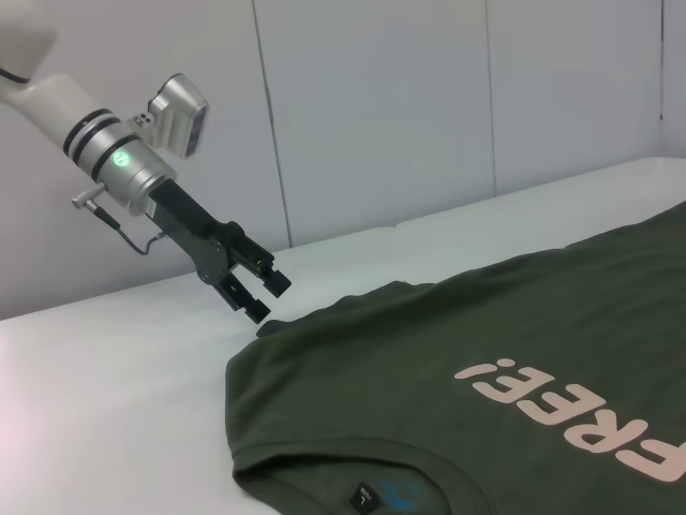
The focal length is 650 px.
Relative to the camera, is the spot at 174,112 farther off than the spot at 348,65?
no

which is deeper the spot at 539,86 or the spot at 600,295
spot at 539,86

whether the spot at 271,35 is farther from the viewer than the spot at 587,105
no

Find the distance between the spot at 562,78 and the camera. Give it in cm. Number only.
114.4

